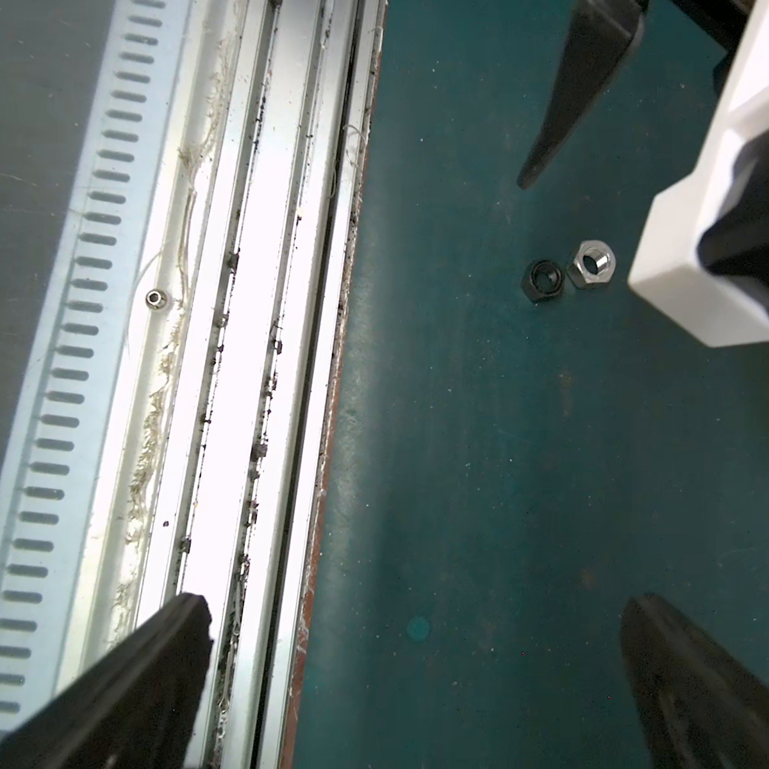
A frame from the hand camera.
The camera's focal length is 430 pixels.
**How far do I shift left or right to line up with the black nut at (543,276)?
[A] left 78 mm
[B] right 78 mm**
B

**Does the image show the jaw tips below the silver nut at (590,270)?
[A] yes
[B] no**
A

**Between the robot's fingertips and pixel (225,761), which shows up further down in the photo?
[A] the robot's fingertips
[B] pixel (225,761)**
B

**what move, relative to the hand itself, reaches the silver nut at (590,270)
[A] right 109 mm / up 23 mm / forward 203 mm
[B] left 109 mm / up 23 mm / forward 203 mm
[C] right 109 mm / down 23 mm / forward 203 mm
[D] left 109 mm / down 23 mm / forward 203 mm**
A

